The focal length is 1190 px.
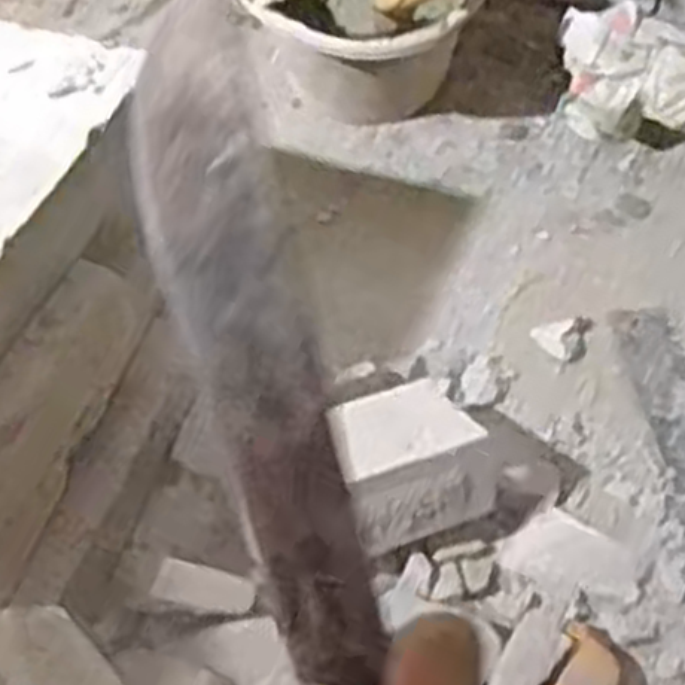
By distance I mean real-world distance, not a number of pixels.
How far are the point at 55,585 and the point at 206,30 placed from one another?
0.768 m

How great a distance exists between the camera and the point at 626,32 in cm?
123.8

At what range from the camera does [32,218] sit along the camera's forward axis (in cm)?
82.4

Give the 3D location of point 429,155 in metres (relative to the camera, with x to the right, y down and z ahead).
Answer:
(0.098, -0.211, 1.328)

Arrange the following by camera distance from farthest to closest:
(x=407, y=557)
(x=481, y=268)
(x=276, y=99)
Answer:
(x=276, y=99), (x=481, y=268), (x=407, y=557)

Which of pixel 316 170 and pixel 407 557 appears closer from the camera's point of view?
pixel 407 557

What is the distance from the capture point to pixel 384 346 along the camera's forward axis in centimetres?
114.1

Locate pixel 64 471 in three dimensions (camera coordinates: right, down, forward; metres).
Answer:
(-0.209, 0.096, 0.910)

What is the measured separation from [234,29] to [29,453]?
742mm

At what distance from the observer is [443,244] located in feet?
4.069

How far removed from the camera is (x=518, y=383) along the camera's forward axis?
44.66 inches

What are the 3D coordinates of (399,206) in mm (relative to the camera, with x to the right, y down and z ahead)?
(62, -147, 1271)

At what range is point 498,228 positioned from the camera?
1253mm

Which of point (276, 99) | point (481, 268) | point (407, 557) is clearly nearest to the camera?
point (407, 557)

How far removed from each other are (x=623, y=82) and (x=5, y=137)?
67.4 cm

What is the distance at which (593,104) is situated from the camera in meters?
1.256

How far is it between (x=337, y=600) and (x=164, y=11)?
4.132 ft

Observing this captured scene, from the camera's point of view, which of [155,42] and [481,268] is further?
[155,42]

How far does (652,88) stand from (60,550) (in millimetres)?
758

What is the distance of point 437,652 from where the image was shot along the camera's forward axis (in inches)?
10.94

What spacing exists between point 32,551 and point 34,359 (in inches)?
5.62

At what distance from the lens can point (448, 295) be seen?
119.5 cm
